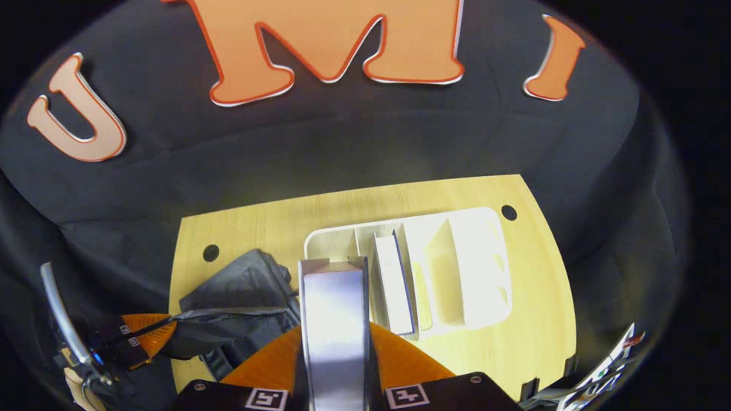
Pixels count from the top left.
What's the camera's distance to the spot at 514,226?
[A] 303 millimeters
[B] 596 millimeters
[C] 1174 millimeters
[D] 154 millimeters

B

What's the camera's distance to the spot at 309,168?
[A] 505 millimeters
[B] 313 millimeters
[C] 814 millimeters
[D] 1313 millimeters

A

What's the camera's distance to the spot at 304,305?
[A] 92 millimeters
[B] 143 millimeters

A

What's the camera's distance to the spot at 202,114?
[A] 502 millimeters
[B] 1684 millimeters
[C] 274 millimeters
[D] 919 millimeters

C

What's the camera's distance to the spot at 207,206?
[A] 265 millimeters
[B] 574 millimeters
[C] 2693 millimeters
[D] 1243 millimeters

B

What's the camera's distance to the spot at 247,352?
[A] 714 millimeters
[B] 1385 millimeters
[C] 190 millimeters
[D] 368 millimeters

D

